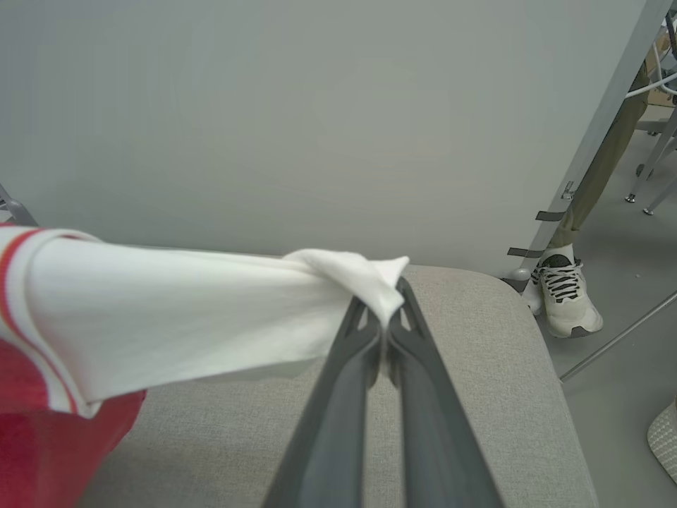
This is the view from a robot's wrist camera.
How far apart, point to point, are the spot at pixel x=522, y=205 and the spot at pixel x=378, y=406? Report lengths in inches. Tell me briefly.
About 17.0 in, straight-line.
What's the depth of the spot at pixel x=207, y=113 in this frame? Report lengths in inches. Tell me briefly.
Approximately 23.2 in.
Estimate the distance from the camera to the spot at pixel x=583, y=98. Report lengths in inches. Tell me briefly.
Roughly 17.3 in.
